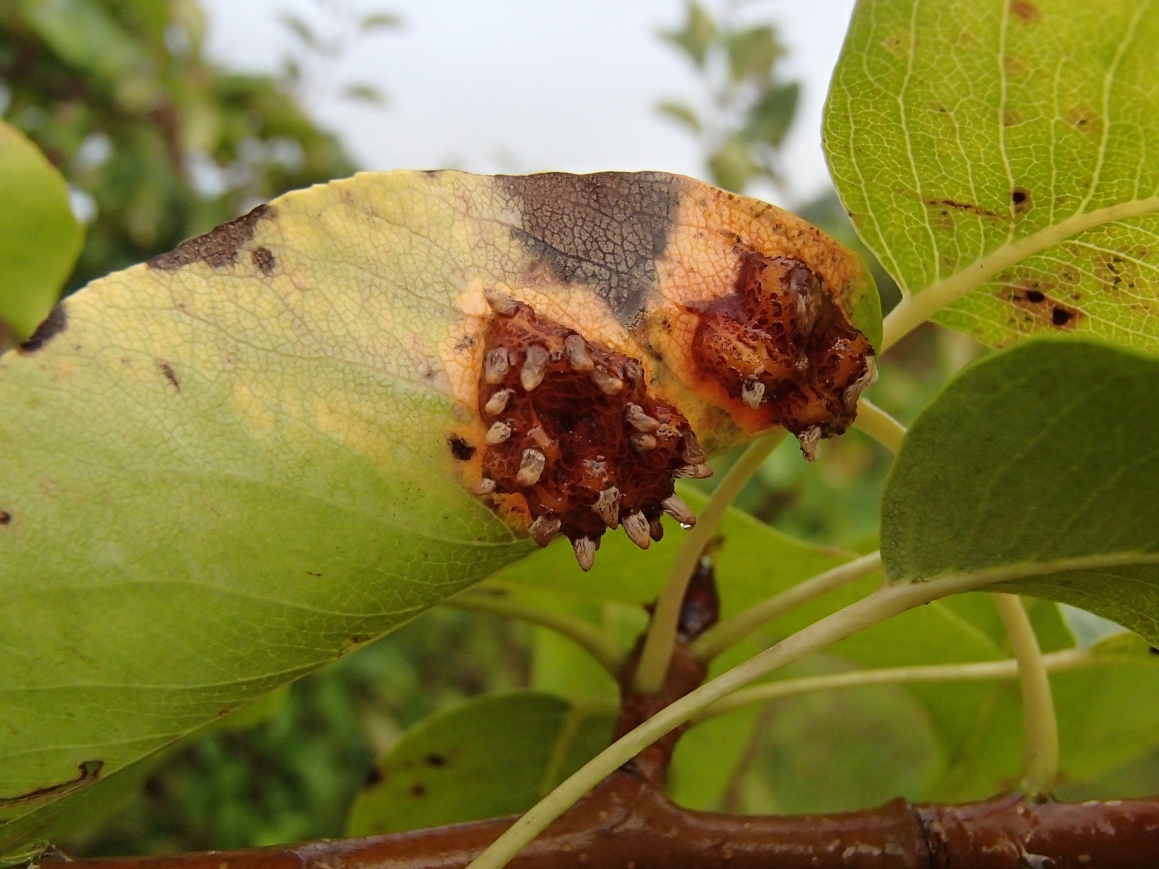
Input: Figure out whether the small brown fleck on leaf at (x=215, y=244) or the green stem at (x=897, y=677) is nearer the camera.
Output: The small brown fleck on leaf
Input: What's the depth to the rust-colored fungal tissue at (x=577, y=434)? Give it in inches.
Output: 3.4 inches
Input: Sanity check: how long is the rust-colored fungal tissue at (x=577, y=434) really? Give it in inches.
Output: 0.7 inches
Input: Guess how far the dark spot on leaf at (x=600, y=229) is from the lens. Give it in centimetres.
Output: 8.9 centimetres
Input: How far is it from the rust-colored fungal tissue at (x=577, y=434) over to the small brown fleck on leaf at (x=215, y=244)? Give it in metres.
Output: 0.022 metres
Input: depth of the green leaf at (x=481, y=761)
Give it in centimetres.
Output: 13.2 centimetres
